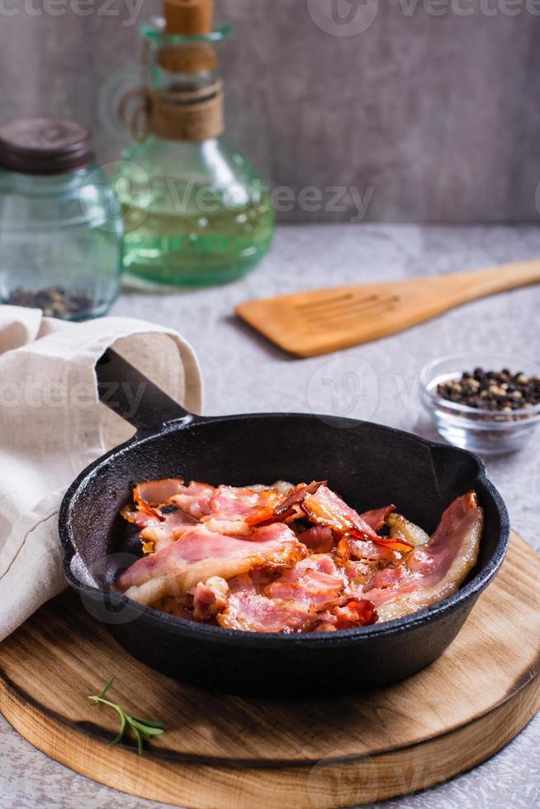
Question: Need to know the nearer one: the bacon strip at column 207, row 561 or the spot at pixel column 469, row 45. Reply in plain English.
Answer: The nearer one is the bacon strip at column 207, row 561.

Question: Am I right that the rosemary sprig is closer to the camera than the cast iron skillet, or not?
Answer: yep

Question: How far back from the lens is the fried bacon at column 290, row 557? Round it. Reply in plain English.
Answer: It's roughly 57 centimetres from the lens.

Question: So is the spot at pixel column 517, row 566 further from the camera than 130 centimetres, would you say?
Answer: nope

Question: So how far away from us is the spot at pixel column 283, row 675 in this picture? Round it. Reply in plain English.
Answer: The depth is 53 centimetres.

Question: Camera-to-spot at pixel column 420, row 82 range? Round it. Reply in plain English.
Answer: The camera is 96 centimetres from the spot at pixel column 420, row 82.

